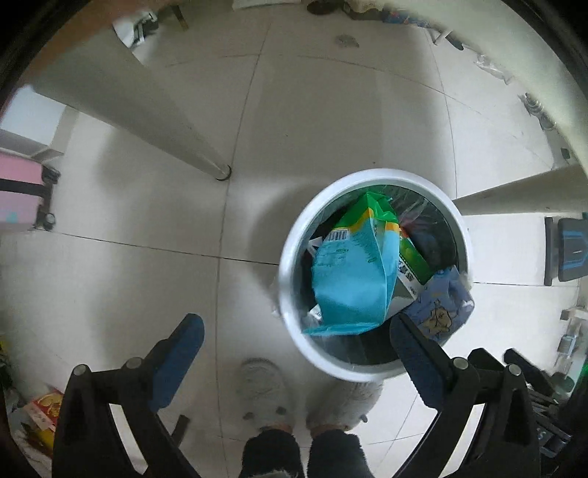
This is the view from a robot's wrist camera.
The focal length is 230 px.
the depth at the point at <182, 345>, in millimetres?
Answer: The camera is 91 mm from the point at <182, 345>.
So how far away from us is the point at <453, 355> in this picture, in millimetres?
Answer: Roughly 380 mm from the viewpoint.
I want to know how far the point at <430, 380> is from the camera. (Unit: millimetres)
Answer: The point at <430, 380> sits about 70 mm away.
The point at <430, 380> to the point at <182, 345>, how far, in millimetres?
Answer: About 112 mm apart.
